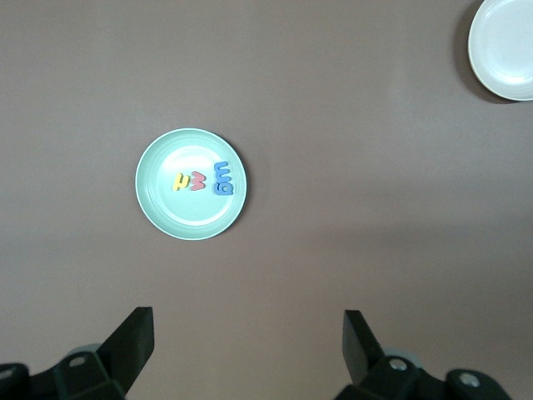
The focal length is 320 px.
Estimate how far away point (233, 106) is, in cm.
57.9
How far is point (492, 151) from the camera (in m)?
0.577
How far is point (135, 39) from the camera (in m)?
0.569
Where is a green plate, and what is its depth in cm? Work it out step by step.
Pixel: (191, 177)
Opposite edges: (191, 128), (191, 239)
Apparent span = 239 - 128 = 111 px
Actual span ≈ 19.9 cm
Depth = focal length * actual span / apparent span = 320 * 19.9 / 111 = 57.4 cm
